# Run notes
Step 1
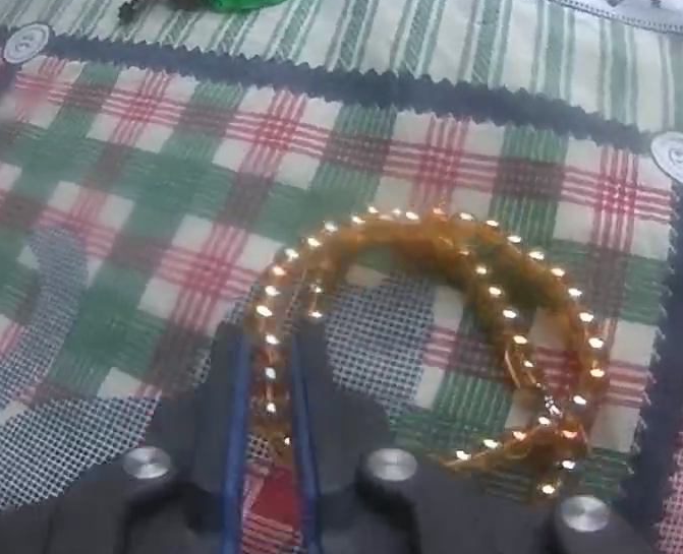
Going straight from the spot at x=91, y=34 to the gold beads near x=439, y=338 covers 174 millimeters.
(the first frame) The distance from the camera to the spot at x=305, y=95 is 189 millimeters.
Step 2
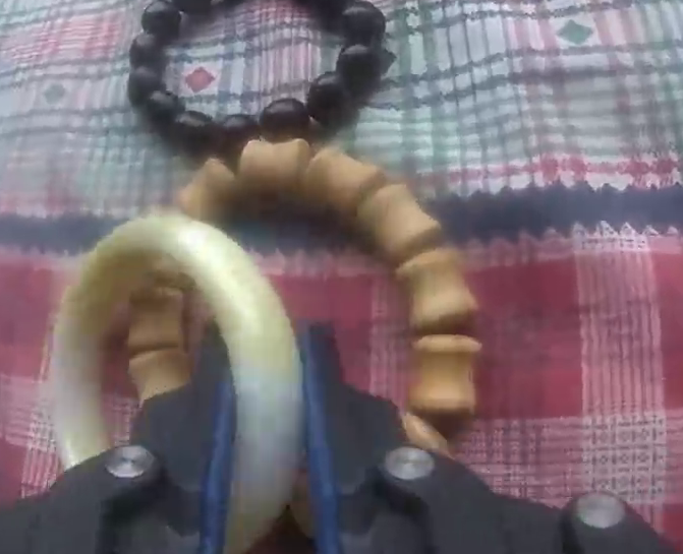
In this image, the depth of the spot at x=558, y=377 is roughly 123 millimeters.
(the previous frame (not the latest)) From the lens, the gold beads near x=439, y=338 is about 154 millimeters away.
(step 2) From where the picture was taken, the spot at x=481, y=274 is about 133 millimeters away.
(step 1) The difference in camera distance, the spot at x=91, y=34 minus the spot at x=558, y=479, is 81 millimeters.
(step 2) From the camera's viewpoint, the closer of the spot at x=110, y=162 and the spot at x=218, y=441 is the spot at x=218, y=441.
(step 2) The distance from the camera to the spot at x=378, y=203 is 135 millimeters.
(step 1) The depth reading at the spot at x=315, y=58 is 195 millimeters.
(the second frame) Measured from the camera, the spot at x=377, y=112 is 152 millimeters away.
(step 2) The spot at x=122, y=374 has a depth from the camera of 152 millimeters.
